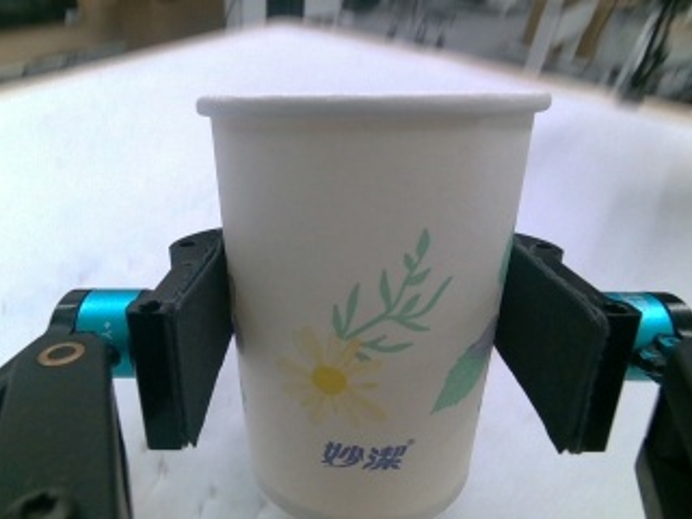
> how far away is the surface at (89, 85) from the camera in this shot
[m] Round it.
0.35 m
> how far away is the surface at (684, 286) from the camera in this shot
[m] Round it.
0.23 m
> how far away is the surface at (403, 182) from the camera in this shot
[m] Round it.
0.07 m
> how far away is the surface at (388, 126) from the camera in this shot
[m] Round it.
0.07 m
